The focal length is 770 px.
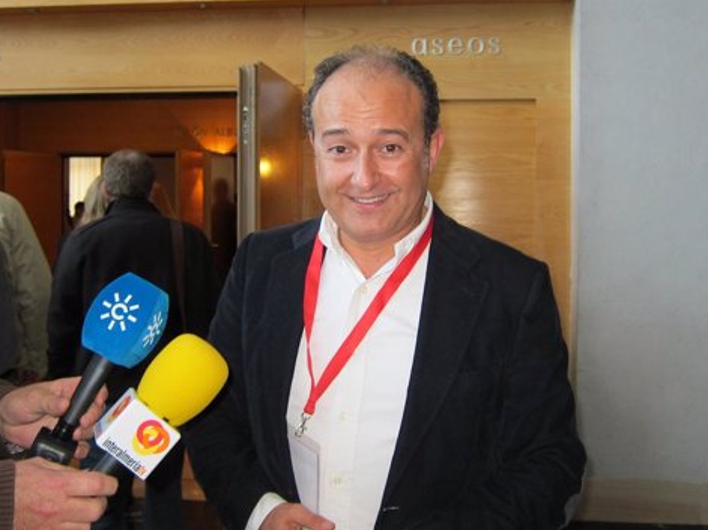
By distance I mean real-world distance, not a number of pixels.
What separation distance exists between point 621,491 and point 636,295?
40.9 inches

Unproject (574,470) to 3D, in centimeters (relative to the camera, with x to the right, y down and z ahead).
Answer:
(40, 37, 141)

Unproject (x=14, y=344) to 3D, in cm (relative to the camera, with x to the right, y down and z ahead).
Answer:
(-114, 26, 262)

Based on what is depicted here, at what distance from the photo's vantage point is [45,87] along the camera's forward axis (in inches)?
182

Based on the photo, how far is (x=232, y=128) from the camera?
25.5 feet

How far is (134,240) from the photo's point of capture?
2.92m

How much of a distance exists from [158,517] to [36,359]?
1.07 m

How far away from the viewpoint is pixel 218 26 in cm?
451

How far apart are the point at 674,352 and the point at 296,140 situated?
7.72 ft

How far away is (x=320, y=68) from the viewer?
1.48 metres

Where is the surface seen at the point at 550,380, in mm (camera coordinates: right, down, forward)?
(357, 209, 1409)

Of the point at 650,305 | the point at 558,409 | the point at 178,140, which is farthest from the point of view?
the point at 178,140

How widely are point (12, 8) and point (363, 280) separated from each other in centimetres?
385

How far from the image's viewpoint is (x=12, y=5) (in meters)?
4.38

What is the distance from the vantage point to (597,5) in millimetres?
4003

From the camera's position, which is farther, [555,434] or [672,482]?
[672,482]

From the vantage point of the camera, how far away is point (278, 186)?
390 centimetres

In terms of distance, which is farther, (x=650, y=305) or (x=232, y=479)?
(x=650, y=305)

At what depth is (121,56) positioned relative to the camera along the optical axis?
457 centimetres

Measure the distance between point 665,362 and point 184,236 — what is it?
260 cm

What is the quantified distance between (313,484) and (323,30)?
3.47 m

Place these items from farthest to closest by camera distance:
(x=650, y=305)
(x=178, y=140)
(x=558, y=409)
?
1. (x=178, y=140)
2. (x=650, y=305)
3. (x=558, y=409)
